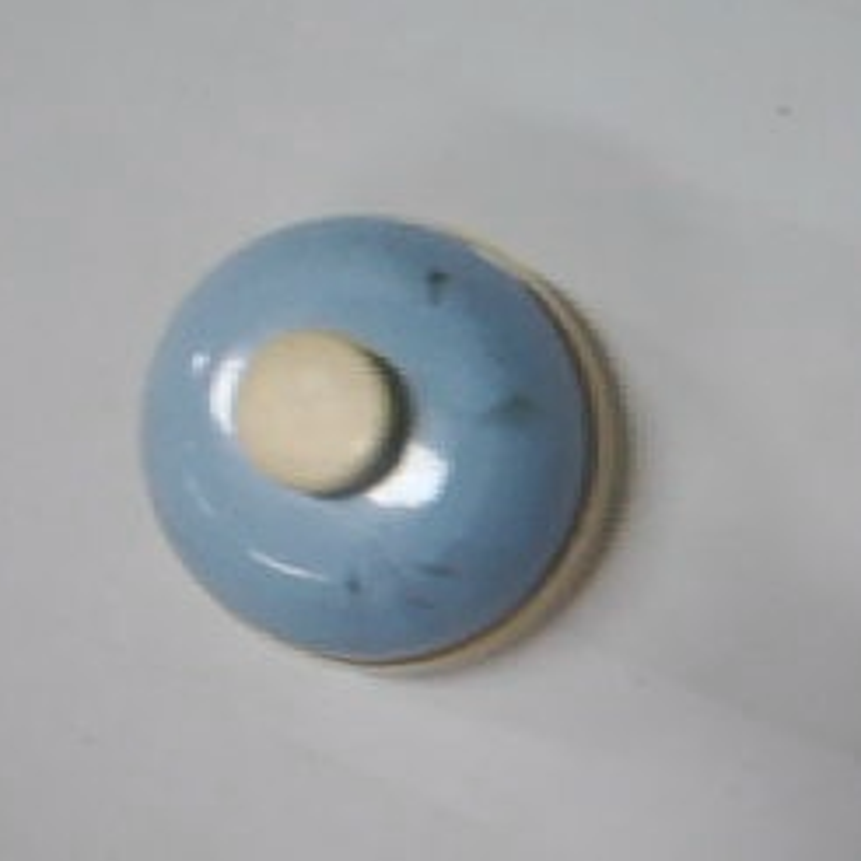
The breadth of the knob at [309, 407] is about 2 centimeters.
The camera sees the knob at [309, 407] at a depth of 21 centimeters.
